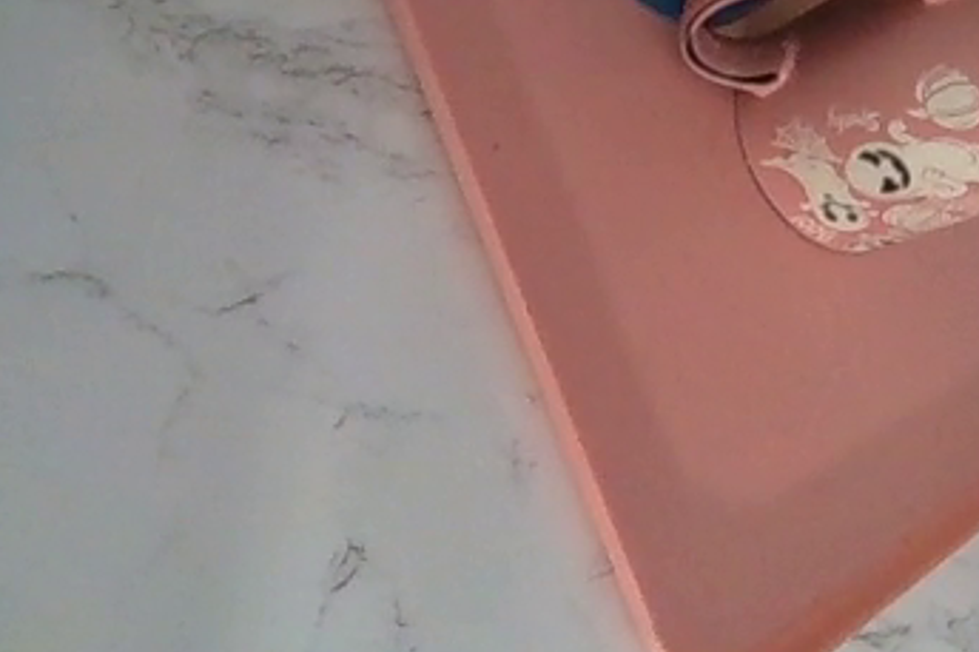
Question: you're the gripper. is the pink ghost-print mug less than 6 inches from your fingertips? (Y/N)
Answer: N

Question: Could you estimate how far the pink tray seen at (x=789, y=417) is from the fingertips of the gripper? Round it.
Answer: 11 inches

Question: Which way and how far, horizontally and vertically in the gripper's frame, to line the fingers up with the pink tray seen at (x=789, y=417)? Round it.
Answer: 4 inches to the right / 6 inches down

